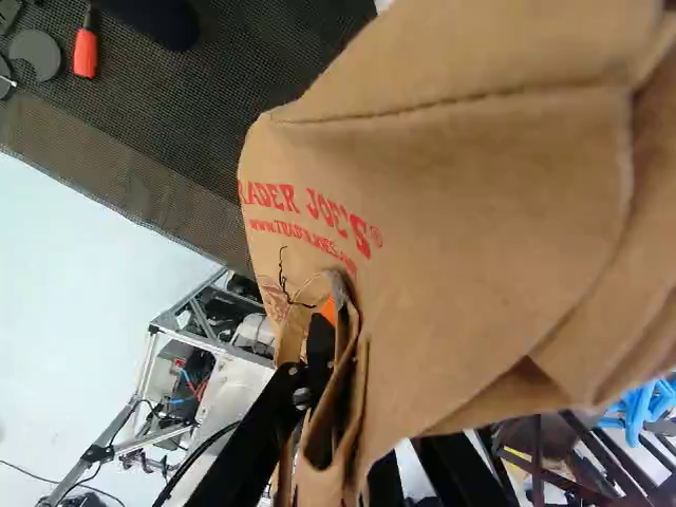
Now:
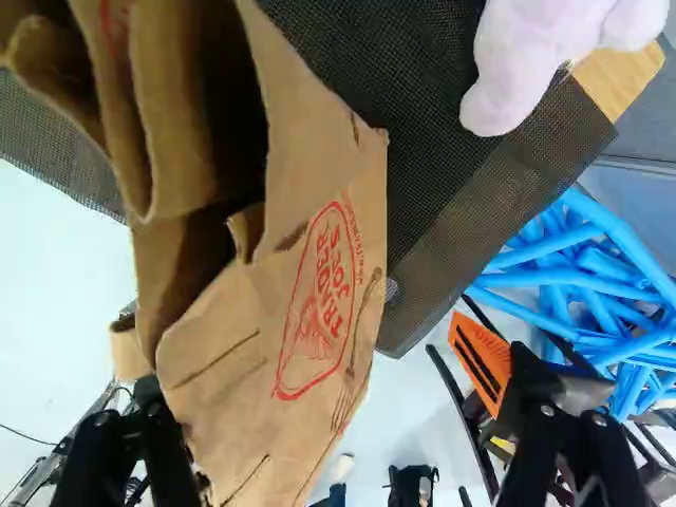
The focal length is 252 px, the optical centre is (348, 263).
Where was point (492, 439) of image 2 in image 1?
[507, 449]
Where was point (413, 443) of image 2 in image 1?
hidden
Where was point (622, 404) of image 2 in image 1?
[635, 410]
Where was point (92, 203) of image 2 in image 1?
[141, 221]
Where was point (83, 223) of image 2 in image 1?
[106, 253]
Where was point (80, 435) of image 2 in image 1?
on the gripper
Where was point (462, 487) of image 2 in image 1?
out of view
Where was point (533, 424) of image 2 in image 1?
on the gripper
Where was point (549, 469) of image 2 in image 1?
on the gripper
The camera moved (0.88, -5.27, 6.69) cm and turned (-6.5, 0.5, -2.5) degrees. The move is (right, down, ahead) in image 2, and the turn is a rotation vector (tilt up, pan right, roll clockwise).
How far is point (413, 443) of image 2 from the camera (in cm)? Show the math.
Same point in image 1: hidden, so can't triangulate
Depth ≈ 172.3 cm
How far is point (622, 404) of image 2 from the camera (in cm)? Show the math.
Same point in image 1: (635, 410)
Lens distortion: too large to triangulate
Depth ≈ 118.3 cm
